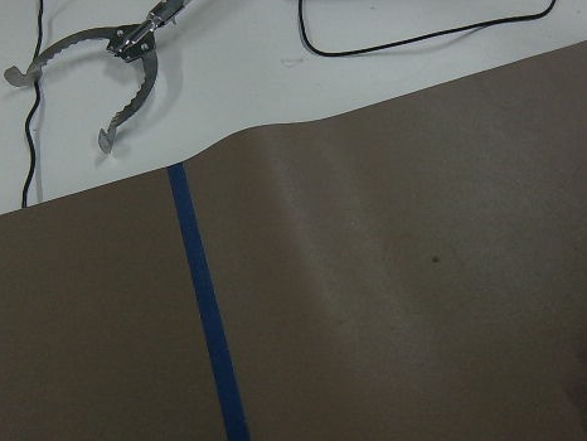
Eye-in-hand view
How far into the scene is the spot at pixel (292, 253), counting from the camera? Use a full sentence. Answer: Judging by eye, the spot at pixel (292, 253) is 32.0cm from the camera.
I'd like the distance from the camera to the spot at pixel (501, 253). Use a full sentence. Answer: The camera sees the spot at pixel (501, 253) at a depth of 30.7cm.
Give me the depth of the spot at pixel (470, 19). Use a full sentence. Answer: Relative to the camera, the spot at pixel (470, 19) sits at a depth of 55.9cm.
